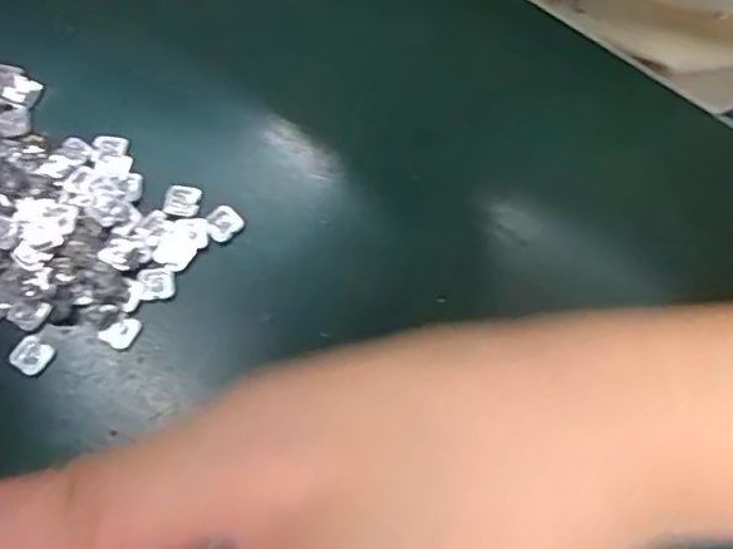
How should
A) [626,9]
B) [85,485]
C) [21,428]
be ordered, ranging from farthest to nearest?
[626,9] > [21,428] > [85,485]

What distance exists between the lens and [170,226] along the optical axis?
226 millimetres

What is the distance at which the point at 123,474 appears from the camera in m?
0.112

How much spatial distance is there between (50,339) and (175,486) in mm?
125

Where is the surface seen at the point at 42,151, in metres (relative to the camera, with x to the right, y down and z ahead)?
(-0.105, -0.040, 0.229)

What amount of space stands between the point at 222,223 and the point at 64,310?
0.180ft

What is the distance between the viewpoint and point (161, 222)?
226 mm

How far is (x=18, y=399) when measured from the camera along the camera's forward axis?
0.209m

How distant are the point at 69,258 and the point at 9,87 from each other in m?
0.065

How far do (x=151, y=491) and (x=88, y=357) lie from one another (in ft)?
0.384

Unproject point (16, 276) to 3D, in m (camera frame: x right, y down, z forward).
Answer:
(-0.106, 0.001, 0.215)

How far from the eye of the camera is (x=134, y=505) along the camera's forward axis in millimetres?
109

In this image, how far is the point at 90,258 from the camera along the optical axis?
21.9 centimetres

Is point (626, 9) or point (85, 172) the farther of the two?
point (626, 9)

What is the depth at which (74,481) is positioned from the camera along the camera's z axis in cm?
11.0

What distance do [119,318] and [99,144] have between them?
0.060m

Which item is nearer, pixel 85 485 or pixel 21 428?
pixel 85 485

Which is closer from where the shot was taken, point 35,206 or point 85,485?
point 85,485

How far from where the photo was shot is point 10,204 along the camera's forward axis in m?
0.220

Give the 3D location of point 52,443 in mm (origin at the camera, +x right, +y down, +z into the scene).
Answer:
(-93, 50, 210)

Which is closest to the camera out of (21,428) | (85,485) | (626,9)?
(85,485)

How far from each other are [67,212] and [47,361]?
46 millimetres

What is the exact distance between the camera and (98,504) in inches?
4.26
